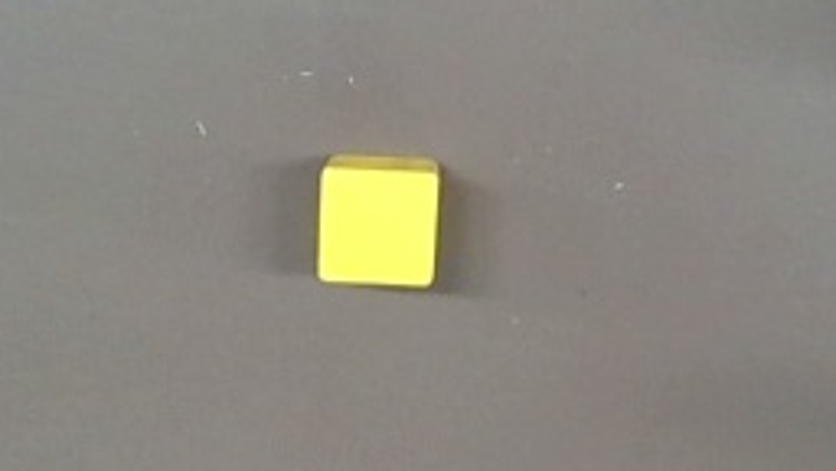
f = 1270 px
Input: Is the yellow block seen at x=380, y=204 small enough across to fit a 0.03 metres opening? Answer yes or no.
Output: no
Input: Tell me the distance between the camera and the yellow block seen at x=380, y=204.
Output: 0.535 metres
